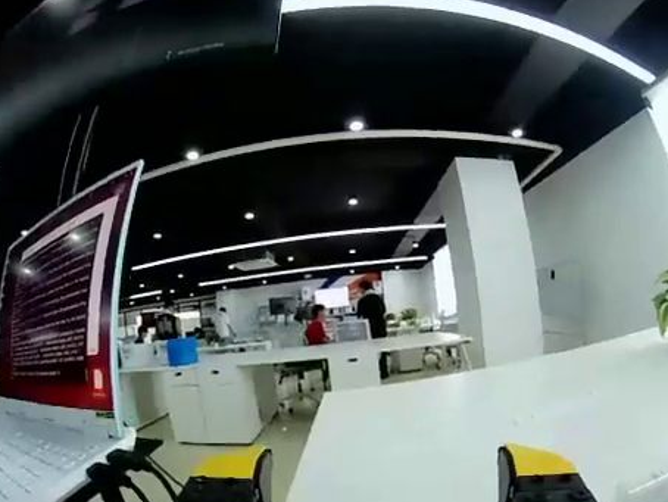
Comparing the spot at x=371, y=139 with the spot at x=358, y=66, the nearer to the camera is the spot at x=358, y=66.
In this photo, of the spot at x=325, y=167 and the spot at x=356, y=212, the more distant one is the spot at x=356, y=212.
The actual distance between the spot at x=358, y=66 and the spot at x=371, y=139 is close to 0.98 m.
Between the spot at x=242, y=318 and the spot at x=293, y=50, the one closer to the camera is the spot at x=293, y=50.
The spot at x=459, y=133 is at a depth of 2.56 m.
